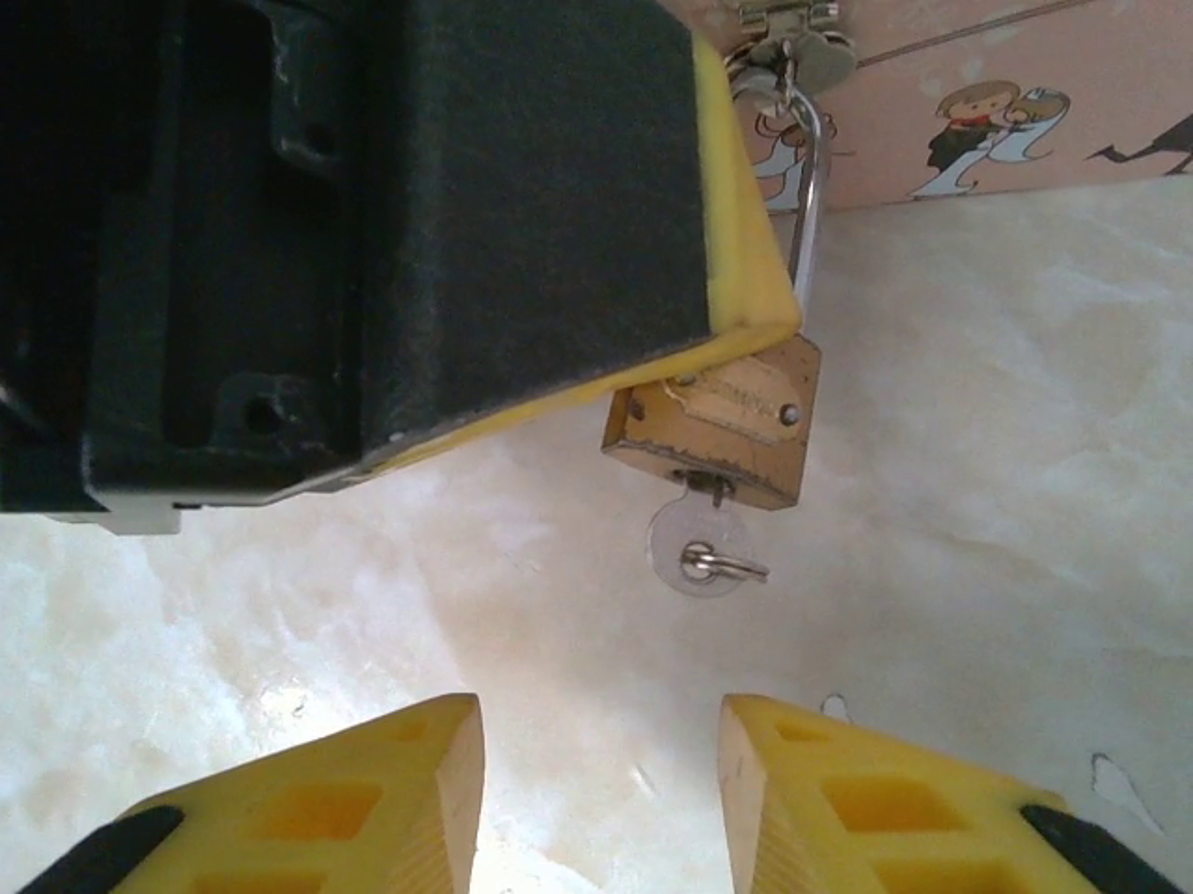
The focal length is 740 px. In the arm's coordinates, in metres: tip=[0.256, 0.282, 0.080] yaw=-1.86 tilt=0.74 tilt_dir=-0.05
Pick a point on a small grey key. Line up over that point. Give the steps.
Small grey key: pixel (707, 552)
Where the gripper would land: (666, 698)
Error right in the picture ≈ 0.014 m
Error up in the picture ≈ 0.024 m
Picture right, in the arm's axes = (cos(yaw), sin(yaw)) = (cos(-1.86), sin(-1.86)) = (-0.285, -0.958)
Picture up, in the arm's axes = (-sin(yaw), cos(yaw)) = (0.958, -0.285)
Move = error right × picture right + error up × picture up = 0.014 × (-0.285, -0.958) + 0.024 × (0.958, -0.285) = (0.019, -0.020) m
Goal = tip + move = (0.256, 0.282) + (0.019, -0.020) = (0.275, 0.262) m
Length of the move = √(0.019² + (-0.020)²) = 0.028 m
Lined up before moving (within 0.02 m)? 0.028 ≥ 0.02, so no
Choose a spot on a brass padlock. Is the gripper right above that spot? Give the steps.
Brass padlock: pixel (718, 438)
Where the gripper would land: (666, 698)
Error right in the picture ≈ 0.017 m
Error up in the picture ≈ 0.038 m
Picture right, in the arm's axes = (cos(yaw), sin(yaw)) = (cos(-1.86), sin(-1.86)) = (-0.285, -0.958)
Picture up, in the arm's axes = (-sin(yaw), cos(yaw)) = (0.958, -0.285)
Move = error right × picture right + error up × picture up = 0.017 × (-0.285, -0.958) + 0.038 × (0.958, -0.285) = (0.032, -0.027) m
Goal = tip + move = (0.256, 0.282) + (0.032, -0.027) = (0.288, 0.255) m
Length of the move = √(0.032² + (-0.027)²) = 0.042 m
Lined up (within 0.02 m)? 0.042 ≥ 0.02, so no
